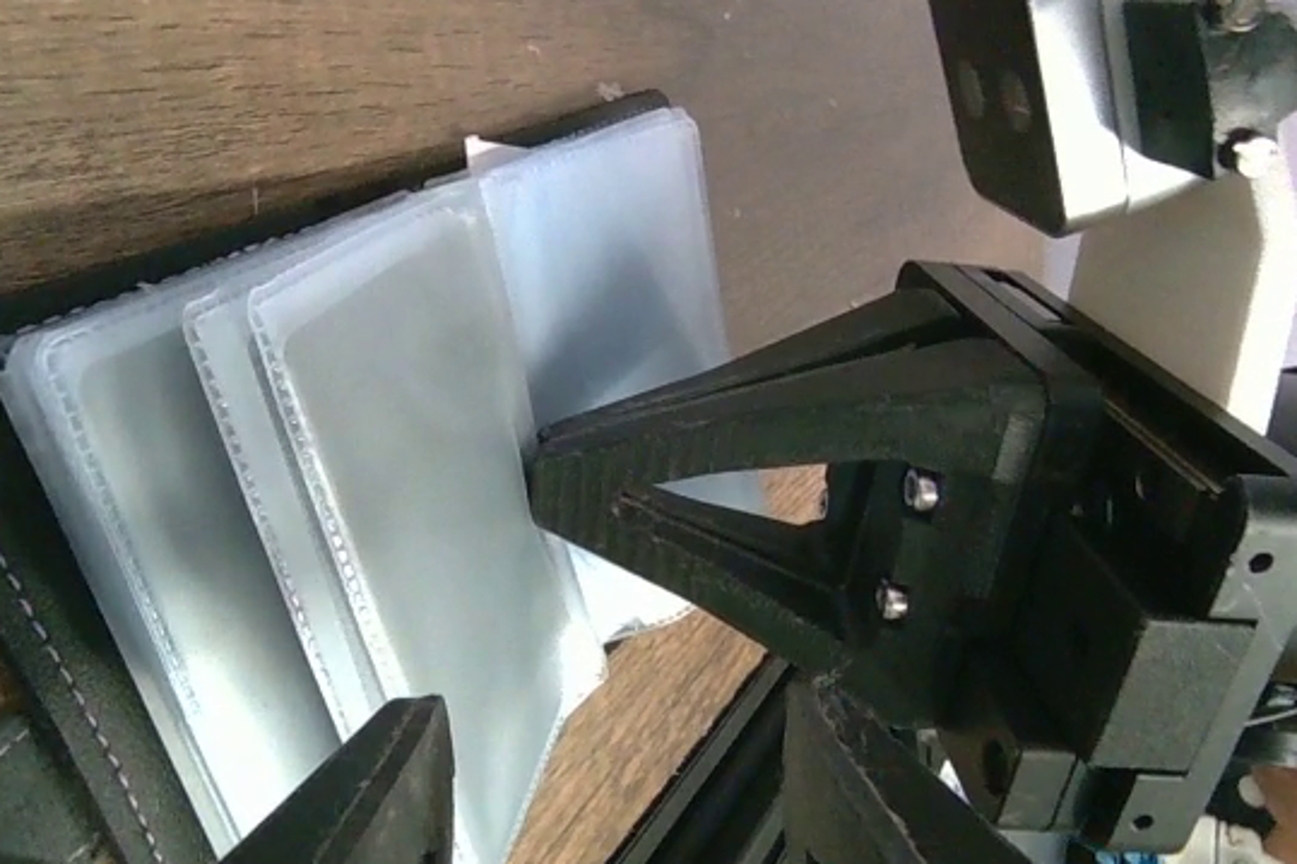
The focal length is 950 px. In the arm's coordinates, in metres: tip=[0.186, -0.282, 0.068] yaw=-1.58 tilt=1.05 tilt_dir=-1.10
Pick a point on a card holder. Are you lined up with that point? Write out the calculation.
Card holder: pixel (92, 742)
Spot straight below the gripper: (343, 683)
Gap right in the image ≈ -0.023 m
Gap up in the image ≈ -0.004 m
Image right, in the arm's axes = (cos(yaw), sin(yaw)) = (cos(-1.58), sin(-1.58)) = (-0.009, -1.000)
Image up, in the arm's axes = (-sin(yaw), cos(yaw)) = (1.000, -0.009)
Move = gap right × image right + gap up × image up = -0.023 × (-0.009, -1.000) + (-0.004) × (1.000, -0.009) = (-0.004, 0.023) m
Target = tip + move = (0.186, -0.282) + (-0.004, 0.023) = (0.182, -0.259) m
Distance to move = √((-0.004)² + 0.023²) = 0.023 m
Lined up (within 0.02 m)? 0.023 ≥ 0.02, so no
